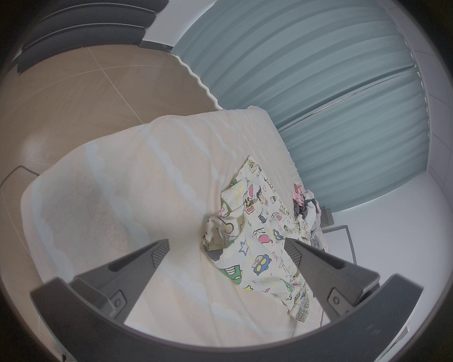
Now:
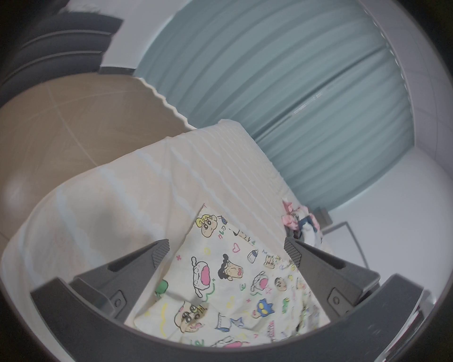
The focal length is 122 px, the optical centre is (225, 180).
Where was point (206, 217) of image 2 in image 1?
[250, 162]
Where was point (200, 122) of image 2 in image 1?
[229, 105]
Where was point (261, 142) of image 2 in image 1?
[283, 133]
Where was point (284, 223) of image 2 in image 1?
[293, 197]
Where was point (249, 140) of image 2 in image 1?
[273, 127]
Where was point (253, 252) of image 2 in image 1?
[273, 197]
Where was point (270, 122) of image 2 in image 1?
[293, 116]
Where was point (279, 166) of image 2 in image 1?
[294, 158]
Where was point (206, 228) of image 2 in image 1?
[250, 167]
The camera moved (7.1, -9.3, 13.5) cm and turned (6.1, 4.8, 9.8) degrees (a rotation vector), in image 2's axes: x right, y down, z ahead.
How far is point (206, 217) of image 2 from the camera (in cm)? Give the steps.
Match in image 1: (250, 162)
Lens distortion: small
Without the rotation = (250, 162) rotated by (-6.1, -4.8, -9.8) degrees = (237, 172)
Disparity in y = 172 - 217 = -45 px
Pixels from centre = 172 - 180 = -8 px
Depth = (focal length * move down - pixels from centre * move ahead) / disparity = (122 * (-9.3) - (-8) * 13.5) / (-45) = (-1134.6 - (-108)) / (-45) = -1026.6 / (-45) = 22.8 cm
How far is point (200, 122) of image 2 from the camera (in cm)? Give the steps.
Match in image 1: (229, 105)
Lens distortion: too large to triangulate
Depth ≈ 124.7 cm
